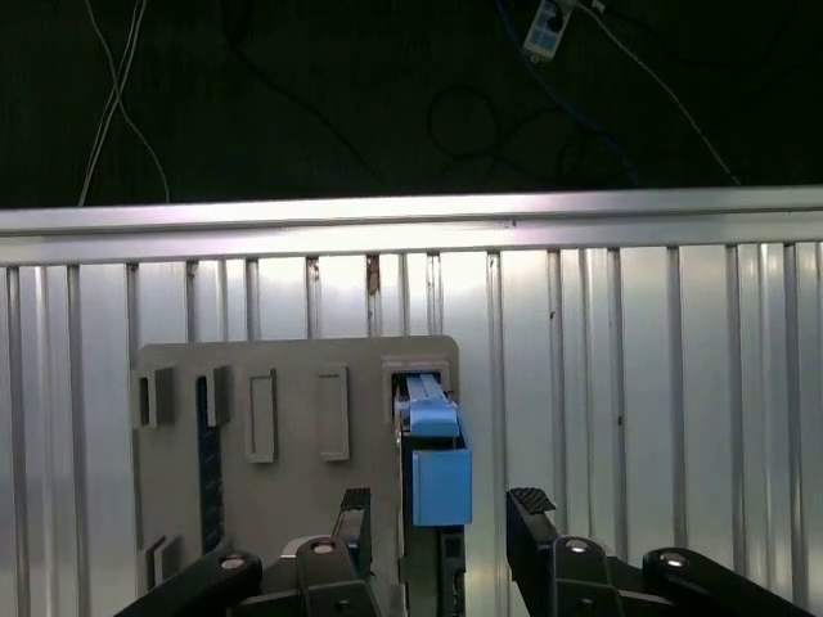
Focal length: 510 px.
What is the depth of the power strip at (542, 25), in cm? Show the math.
Physical span ≈ 7.4 cm
Opposite edges: (532, 21), (562, 33)
Span in pixels = sqrt((562 - 532)^2 + (33 - 21)^2) = 32 px
Distance = focal length * physical span / span in pixels = 510 * 7.4 / 32 = 117.9 cm
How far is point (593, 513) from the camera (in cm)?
33.9
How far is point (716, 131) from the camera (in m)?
1.19
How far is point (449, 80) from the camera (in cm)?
117.7
